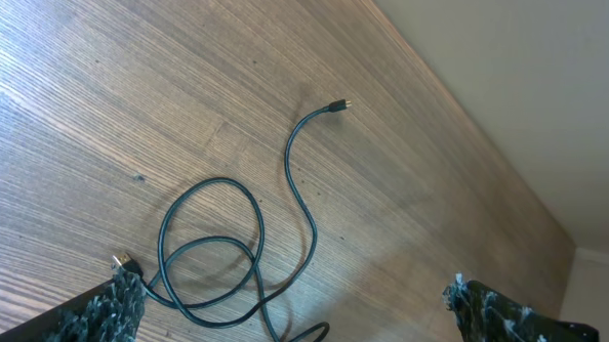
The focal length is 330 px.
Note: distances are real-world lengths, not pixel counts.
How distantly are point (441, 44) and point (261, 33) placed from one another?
285 mm

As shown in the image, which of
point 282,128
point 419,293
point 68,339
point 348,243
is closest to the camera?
point 68,339

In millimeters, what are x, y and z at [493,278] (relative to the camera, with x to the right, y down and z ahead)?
(378, 214, 655)

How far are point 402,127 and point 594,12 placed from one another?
0.25 metres

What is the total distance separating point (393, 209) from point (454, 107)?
0.23m

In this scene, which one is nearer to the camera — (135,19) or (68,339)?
(68,339)

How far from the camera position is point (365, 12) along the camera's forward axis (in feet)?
1.59

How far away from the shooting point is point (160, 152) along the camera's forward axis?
341mm

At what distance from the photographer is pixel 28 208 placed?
285mm

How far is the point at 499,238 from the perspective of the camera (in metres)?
0.67

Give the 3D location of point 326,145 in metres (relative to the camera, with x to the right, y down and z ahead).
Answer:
(0.029, -0.034, 0.447)

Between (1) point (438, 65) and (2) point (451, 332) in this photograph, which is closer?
(1) point (438, 65)

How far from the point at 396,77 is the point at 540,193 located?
0.47m

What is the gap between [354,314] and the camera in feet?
1.55

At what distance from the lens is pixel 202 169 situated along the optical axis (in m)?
0.36

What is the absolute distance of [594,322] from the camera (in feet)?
2.48

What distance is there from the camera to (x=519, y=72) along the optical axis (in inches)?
19.11

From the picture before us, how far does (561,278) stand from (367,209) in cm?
66.8

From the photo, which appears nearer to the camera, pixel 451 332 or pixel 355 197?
pixel 355 197

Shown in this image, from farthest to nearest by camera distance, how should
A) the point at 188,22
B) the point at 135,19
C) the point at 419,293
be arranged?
the point at 419,293, the point at 188,22, the point at 135,19

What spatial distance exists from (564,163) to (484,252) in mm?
220

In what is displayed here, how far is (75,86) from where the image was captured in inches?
11.97

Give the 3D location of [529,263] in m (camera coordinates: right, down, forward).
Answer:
(0.500, 0.206, 0.727)
